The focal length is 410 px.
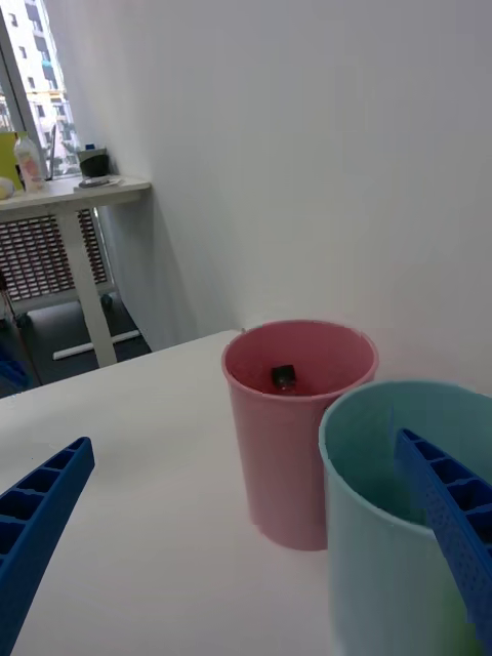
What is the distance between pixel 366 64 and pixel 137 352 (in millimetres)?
2460

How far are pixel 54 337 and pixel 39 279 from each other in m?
0.70

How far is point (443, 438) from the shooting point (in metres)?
0.37

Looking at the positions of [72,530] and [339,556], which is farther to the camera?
[72,530]

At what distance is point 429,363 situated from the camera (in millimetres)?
492

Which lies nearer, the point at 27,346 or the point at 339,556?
the point at 339,556

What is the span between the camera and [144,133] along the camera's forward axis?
138.5 cm

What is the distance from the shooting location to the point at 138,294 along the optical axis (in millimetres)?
2422

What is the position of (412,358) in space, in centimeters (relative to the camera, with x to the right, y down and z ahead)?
(21.9, 3.5, 51.5)

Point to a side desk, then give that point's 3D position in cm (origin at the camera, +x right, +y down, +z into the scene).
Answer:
(72,195), at (-58.1, -46.5, 137.2)

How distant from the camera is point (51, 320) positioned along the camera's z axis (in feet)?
10.99

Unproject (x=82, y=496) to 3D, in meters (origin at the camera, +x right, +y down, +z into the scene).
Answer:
(-0.227, 0.237, 0.571)

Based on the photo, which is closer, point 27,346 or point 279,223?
point 279,223

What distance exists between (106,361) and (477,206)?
1.60 meters

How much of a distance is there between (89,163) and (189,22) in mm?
1361

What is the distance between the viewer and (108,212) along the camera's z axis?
2.64 m

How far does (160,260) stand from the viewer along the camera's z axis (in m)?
1.66

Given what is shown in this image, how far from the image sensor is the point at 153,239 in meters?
1.67
